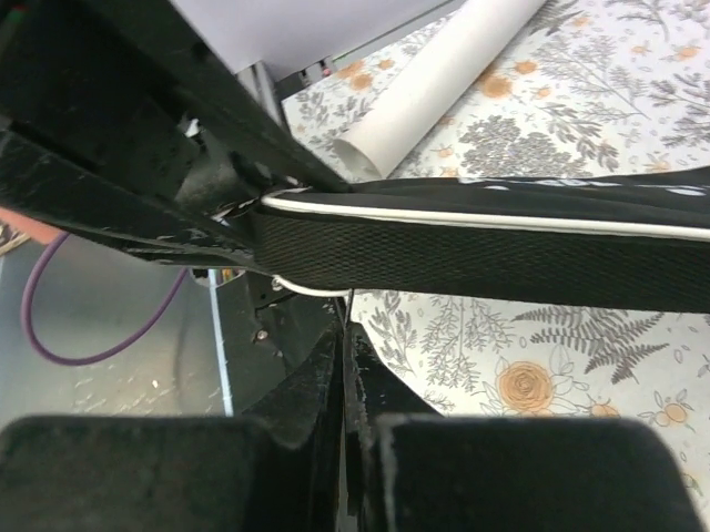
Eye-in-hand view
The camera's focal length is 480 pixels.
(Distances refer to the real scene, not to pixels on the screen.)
Kindly provide the distance between point (145, 185) and point (158, 286).
Answer:
about 38.7 centimeters
Could you work out the distance between point (482, 282) and point (601, 87)?
Answer:
about 43.0 centimeters
Report the depth value at point (158, 286).
Answer:
about 55.5 centimeters
What's the depth to point (75, 247)?
Answer:
about 64.4 centimeters
How far from the camera would you say point (151, 198) is?
Answer:
about 16.7 centimeters
Does point (402, 149) lie farther from the camera than point (145, 185)? Return a boolean.
Answer:
true
